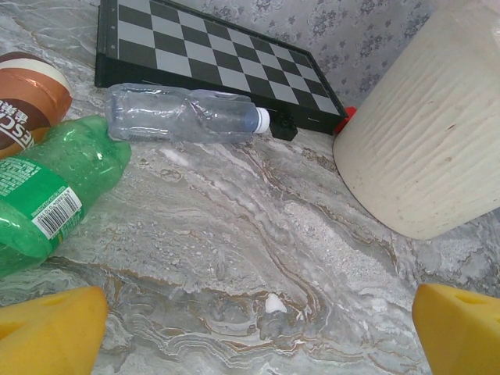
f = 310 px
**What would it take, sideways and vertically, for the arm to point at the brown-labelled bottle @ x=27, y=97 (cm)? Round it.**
Left: 17cm and up: 4cm

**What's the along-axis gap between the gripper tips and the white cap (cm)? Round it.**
30cm

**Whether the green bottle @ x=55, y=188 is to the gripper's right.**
Nope

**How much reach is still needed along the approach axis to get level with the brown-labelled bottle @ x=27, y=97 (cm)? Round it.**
16cm

